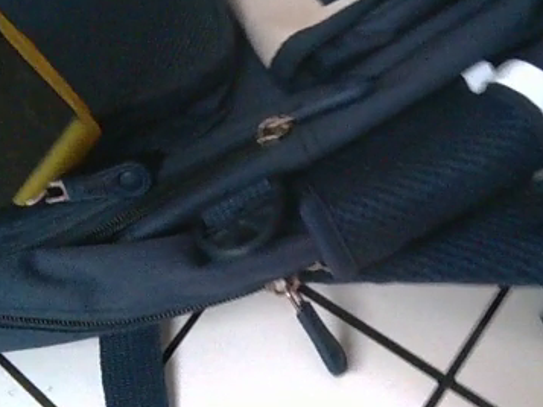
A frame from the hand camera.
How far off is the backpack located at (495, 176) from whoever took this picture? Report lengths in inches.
7.0
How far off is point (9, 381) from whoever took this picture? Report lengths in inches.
10.5
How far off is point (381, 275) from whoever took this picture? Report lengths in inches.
7.5
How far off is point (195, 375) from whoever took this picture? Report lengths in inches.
9.4
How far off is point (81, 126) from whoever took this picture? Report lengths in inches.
7.3
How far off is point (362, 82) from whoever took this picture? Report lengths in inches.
8.2
